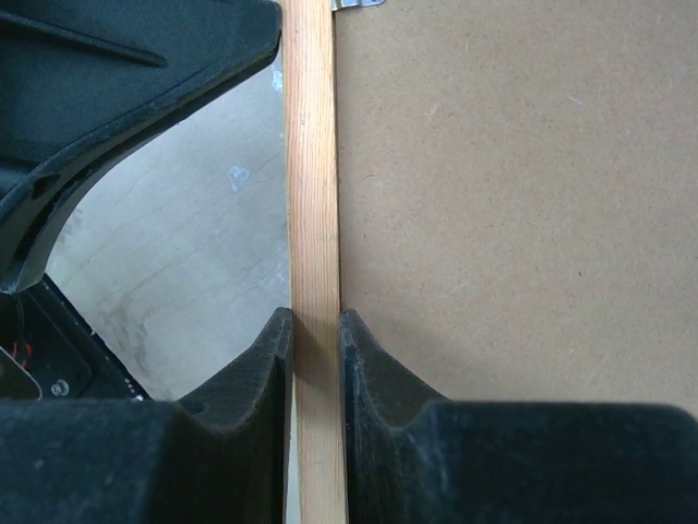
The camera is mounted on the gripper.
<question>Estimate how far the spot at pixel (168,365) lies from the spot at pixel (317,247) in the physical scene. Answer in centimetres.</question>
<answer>about 25.1 cm</answer>
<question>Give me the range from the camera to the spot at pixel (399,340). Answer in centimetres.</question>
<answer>about 16.8 cm</answer>
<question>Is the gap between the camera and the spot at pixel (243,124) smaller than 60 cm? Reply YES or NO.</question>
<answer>YES</answer>
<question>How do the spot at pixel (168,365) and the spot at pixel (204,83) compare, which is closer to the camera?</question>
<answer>the spot at pixel (204,83)</answer>
